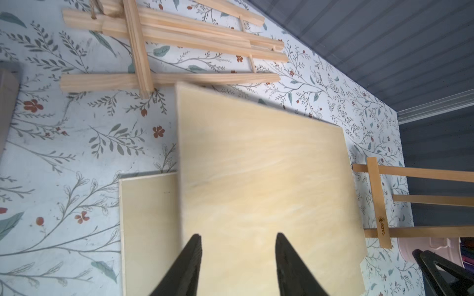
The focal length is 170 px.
The remaining forward travel before the fingers are even with the board at (x=150, y=235) is 7.8 cm.
The lateral move that lines the hand up with the board at (x=150, y=235) is 10.9 cm to the left.
